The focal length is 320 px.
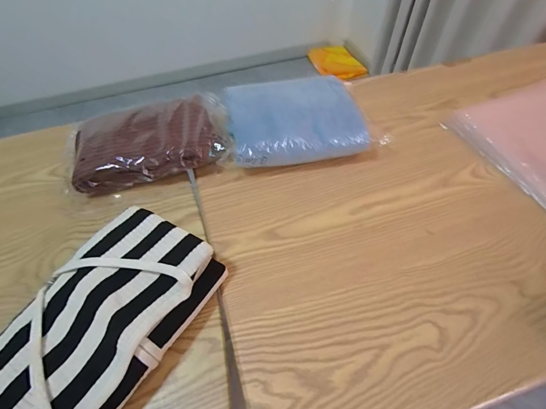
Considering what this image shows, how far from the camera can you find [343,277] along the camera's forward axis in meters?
0.43

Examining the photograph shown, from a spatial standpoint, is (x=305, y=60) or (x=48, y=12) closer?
(x=48, y=12)

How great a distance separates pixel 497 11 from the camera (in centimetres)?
104.0

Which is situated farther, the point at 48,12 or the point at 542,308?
the point at 48,12

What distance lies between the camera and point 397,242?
17.96 inches

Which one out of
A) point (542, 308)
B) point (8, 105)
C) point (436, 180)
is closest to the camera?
point (542, 308)

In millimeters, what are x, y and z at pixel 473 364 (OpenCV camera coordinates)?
(230, 184, 368)

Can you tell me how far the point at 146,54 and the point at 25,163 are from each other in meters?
1.42

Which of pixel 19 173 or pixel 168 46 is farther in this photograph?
pixel 168 46

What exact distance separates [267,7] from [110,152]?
5.702ft

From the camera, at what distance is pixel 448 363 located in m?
0.37

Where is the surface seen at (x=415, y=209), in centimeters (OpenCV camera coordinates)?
(21.8, 0.8, 49.0)

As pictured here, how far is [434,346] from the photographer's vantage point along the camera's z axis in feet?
1.24

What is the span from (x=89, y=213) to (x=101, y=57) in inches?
56.40

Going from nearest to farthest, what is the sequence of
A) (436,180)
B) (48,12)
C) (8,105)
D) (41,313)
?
(41,313), (436,180), (48,12), (8,105)

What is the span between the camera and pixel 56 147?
0.58m

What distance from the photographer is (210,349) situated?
38.7cm

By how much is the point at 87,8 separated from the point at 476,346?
1742 mm

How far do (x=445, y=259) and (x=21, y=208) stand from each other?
64.6 centimetres

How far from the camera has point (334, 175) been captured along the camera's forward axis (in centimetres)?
53.3

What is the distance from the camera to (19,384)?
0.32 meters

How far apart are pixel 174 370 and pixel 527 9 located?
1.32 meters

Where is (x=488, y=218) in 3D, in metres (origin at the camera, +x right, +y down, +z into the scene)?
(0.327, 0.021, 0.485)
